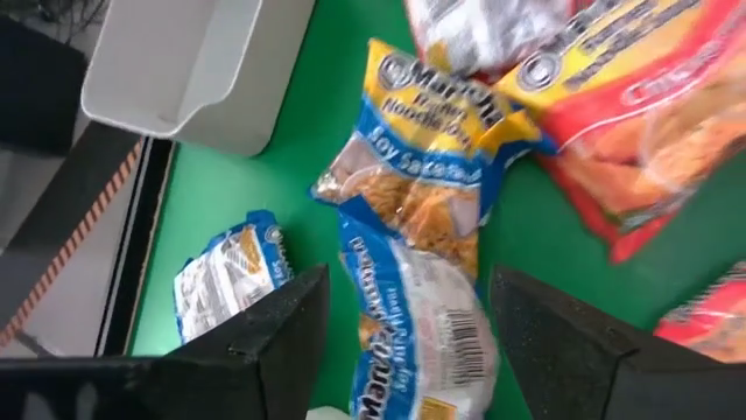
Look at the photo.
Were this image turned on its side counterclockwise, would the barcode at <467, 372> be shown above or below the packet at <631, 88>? Below.
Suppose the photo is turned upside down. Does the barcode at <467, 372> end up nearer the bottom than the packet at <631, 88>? No.
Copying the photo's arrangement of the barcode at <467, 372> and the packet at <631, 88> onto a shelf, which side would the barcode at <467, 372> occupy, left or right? Left.
